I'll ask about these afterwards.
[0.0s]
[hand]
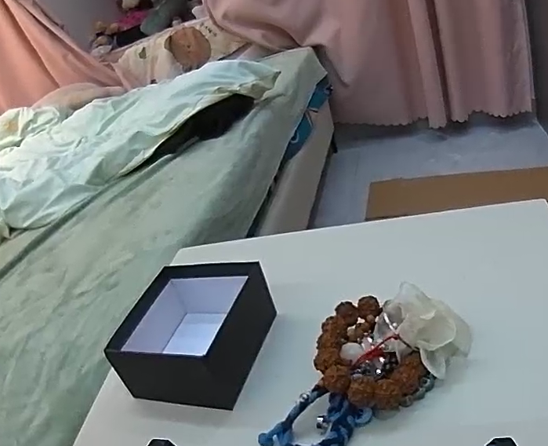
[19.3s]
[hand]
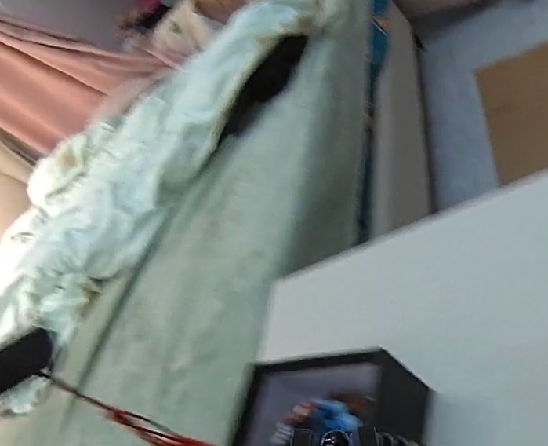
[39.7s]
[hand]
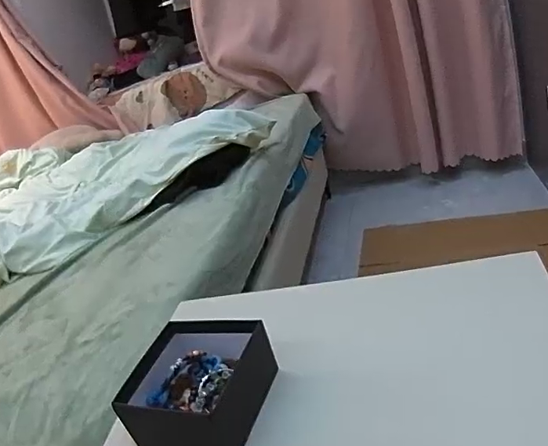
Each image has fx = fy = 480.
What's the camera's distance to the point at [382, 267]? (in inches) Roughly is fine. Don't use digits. Fifty-five inches
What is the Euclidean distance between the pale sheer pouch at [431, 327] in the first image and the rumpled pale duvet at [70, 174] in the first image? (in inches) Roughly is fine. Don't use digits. Thirty-five inches
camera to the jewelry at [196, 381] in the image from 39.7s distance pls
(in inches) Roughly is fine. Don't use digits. Sixteen inches
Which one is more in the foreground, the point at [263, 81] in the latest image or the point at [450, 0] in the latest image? The point at [450, 0] in the latest image
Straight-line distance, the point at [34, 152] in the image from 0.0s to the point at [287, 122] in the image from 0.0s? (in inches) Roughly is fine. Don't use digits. Thirty-one inches
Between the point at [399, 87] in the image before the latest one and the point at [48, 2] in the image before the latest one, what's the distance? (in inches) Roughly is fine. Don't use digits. Seventy-four inches
